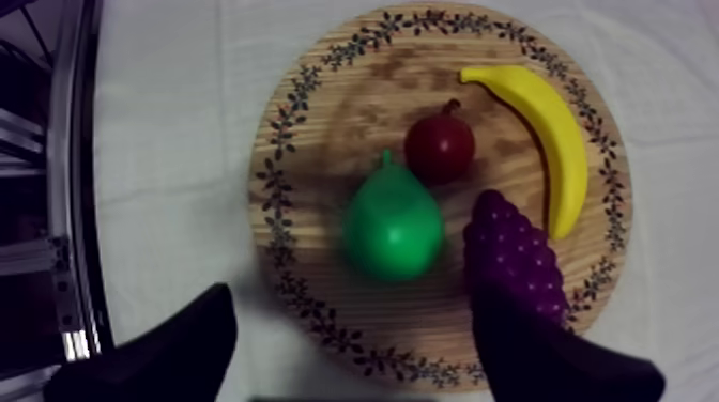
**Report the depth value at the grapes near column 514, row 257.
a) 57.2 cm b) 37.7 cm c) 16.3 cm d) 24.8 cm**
d

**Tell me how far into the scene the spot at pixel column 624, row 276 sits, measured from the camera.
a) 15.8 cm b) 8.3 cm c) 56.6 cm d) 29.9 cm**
d

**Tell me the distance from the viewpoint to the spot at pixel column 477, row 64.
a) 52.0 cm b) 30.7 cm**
b

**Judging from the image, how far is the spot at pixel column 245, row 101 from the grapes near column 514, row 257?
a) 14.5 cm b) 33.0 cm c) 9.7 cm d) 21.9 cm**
d

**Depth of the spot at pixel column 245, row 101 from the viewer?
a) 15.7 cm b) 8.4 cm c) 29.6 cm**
c

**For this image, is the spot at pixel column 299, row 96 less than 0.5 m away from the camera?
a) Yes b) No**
a

